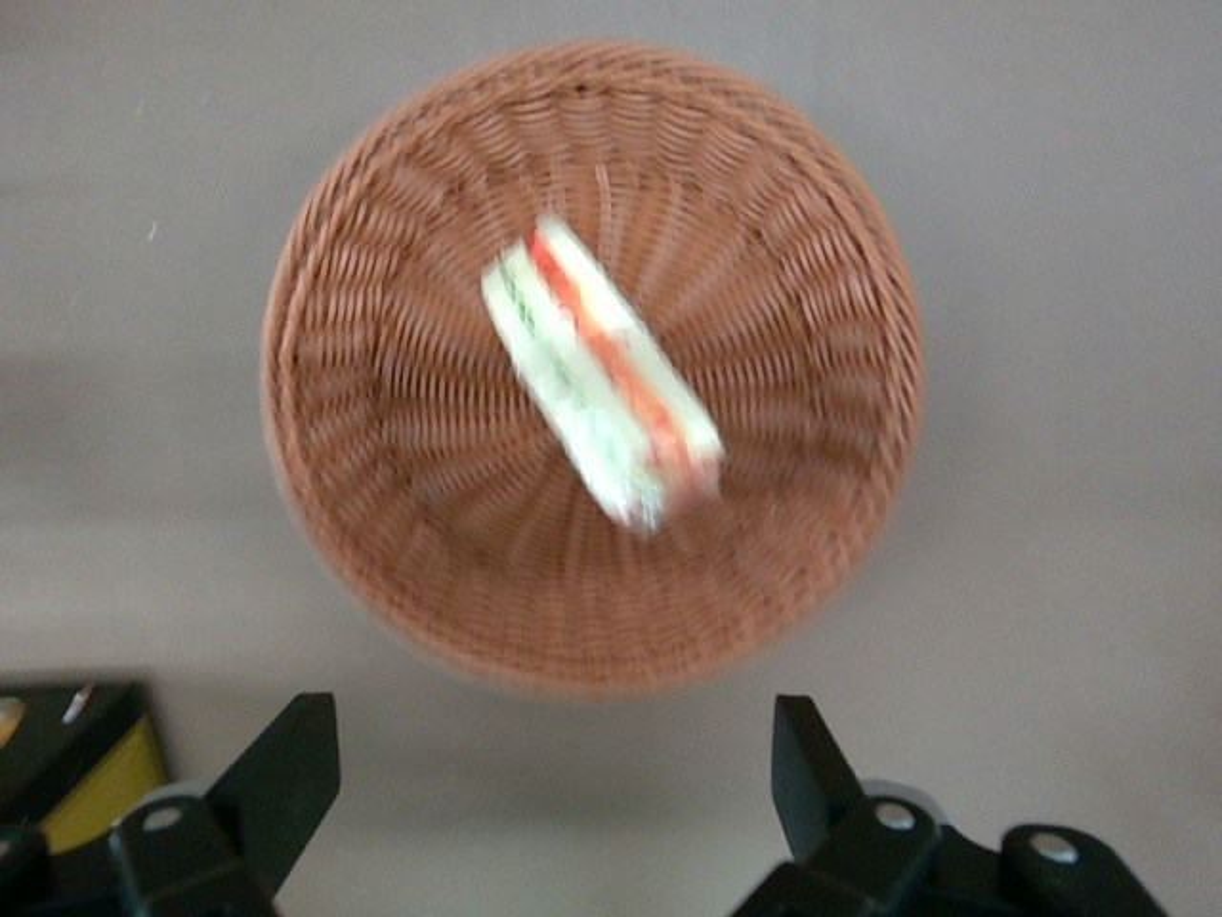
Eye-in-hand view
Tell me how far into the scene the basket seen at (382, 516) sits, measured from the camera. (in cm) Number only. 37.1
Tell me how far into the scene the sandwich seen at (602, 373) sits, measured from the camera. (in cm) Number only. 28.6
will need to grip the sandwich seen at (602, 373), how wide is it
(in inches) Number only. 2.1
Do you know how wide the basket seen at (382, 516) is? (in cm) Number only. 29.0
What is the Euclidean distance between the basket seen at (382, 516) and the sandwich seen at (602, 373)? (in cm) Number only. 15.3
